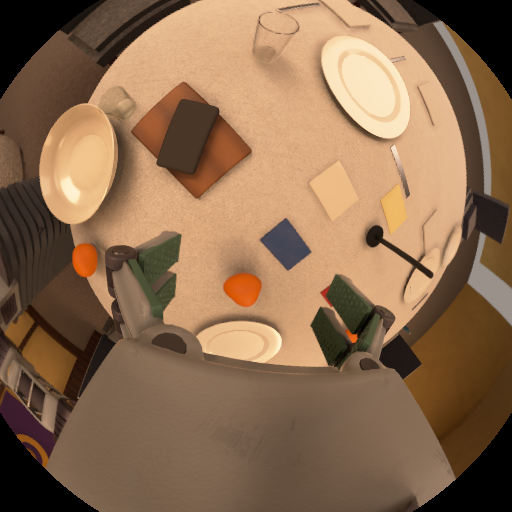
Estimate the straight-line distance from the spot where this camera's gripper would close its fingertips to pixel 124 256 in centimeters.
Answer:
8.7

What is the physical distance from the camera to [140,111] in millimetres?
233

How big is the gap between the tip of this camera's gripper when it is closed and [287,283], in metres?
0.376

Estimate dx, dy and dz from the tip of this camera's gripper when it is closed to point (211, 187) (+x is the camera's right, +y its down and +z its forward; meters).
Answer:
(-0.089, -0.162, 0.216)

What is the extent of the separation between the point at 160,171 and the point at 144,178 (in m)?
0.040

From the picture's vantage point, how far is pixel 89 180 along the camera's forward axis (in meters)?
0.264

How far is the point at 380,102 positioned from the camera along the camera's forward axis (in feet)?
0.888

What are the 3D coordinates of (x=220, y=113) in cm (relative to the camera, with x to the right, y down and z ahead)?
(-7.0, -27.9, 27.3)

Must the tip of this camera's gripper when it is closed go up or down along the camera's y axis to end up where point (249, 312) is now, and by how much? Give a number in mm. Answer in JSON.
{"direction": "down", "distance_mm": 146}

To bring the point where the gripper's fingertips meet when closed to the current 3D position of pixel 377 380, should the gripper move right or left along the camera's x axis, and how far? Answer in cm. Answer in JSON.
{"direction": "right", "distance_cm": 3.4}

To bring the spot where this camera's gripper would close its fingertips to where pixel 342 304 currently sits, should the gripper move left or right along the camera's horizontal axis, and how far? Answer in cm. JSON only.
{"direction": "right", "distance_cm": 5.9}

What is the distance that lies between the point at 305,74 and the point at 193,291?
1.973 feet

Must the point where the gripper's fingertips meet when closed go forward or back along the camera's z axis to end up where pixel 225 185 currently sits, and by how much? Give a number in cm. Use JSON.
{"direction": "forward", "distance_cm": 21.8}

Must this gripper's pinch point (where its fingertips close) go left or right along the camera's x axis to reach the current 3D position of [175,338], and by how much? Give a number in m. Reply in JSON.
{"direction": "left", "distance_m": 0.017}

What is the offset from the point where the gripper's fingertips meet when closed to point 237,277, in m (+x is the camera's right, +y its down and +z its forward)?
(-0.038, 0.024, 0.259)

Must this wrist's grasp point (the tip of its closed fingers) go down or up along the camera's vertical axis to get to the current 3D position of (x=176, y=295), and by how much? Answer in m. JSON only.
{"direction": "down", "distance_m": 0.085}

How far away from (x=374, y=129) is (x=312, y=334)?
70.5 cm

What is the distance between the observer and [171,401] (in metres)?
0.021

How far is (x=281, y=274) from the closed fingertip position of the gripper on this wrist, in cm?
35.1

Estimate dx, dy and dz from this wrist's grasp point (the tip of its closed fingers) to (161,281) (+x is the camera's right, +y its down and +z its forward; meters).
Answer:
(-0.059, -0.005, -0.022)
